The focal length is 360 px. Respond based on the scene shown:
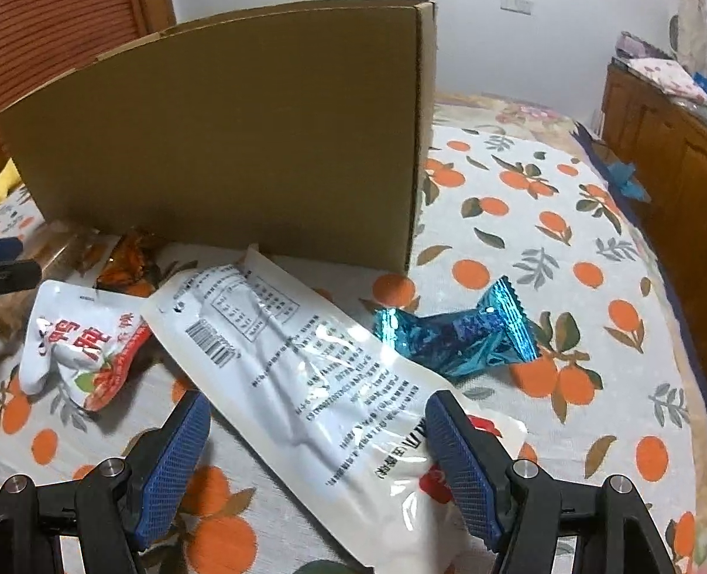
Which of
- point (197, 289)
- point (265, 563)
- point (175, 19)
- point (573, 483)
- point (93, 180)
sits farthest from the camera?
point (175, 19)

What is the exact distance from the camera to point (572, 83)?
5.066 feet

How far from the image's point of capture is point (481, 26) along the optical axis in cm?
145.6

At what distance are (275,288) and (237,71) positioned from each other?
92 mm

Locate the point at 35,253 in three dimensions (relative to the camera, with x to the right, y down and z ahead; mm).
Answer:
(-222, -27, 181)

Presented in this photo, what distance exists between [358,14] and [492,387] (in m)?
0.146

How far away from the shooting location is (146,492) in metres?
0.056

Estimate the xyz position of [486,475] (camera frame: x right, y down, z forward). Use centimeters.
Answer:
(3.2, 4.4, 7.3)

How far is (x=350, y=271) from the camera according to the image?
0.183 meters

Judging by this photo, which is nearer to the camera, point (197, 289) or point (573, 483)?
point (573, 483)

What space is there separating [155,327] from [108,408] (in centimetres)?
4.5

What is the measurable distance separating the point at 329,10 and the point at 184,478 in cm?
14.8

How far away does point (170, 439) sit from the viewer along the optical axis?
2.93 inches

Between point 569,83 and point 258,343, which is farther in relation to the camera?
point 569,83

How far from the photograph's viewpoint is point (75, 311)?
0.498 ft

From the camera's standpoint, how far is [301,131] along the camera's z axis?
0.435 feet

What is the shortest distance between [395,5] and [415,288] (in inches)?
10.39

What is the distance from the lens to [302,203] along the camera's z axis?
16.2 cm

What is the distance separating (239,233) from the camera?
187 mm

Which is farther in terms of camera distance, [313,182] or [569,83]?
[569,83]

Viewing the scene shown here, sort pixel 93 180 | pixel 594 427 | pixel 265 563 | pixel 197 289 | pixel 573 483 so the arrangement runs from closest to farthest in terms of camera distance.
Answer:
pixel 573 483 → pixel 265 563 → pixel 594 427 → pixel 197 289 → pixel 93 180

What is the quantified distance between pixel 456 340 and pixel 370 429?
0.157ft

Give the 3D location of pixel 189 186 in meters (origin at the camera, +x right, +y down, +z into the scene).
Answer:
(-0.083, -0.053, 0.167)
